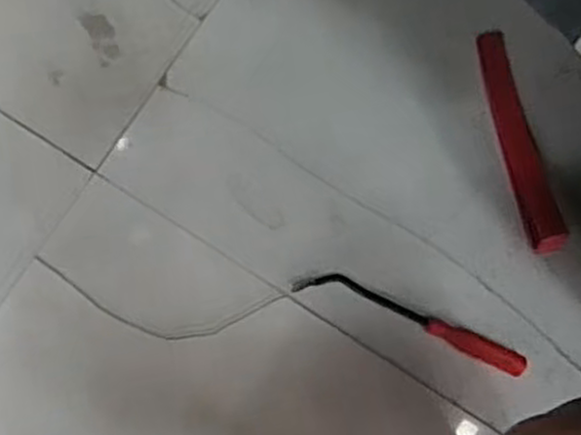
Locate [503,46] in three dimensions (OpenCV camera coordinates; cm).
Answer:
(20.9, -16.9, 76.6)

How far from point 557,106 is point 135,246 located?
16.71 inches

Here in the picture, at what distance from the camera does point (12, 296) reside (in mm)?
716

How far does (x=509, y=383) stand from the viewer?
28.02 inches

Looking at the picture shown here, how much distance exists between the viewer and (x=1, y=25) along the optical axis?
76.2 cm

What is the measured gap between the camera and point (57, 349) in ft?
2.339

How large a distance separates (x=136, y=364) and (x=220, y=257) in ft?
0.417

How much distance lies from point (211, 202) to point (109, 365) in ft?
0.595

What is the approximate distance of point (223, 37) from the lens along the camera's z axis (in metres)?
0.777

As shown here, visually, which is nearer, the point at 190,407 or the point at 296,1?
the point at 190,407

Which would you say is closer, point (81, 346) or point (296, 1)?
point (81, 346)

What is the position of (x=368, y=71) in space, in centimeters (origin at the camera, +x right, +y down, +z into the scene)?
(7.9, -14.8, 78.2)

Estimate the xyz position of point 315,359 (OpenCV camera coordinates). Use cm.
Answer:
(2.3, 13.4, 72.5)

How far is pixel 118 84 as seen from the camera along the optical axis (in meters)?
0.759

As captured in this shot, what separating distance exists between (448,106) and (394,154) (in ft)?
0.240

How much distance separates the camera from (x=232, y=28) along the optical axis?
0.780 m

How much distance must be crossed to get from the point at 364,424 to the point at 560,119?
1.131 feet

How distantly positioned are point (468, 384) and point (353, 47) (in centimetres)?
35.0

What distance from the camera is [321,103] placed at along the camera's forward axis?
775mm

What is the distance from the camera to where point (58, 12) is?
0.767 meters
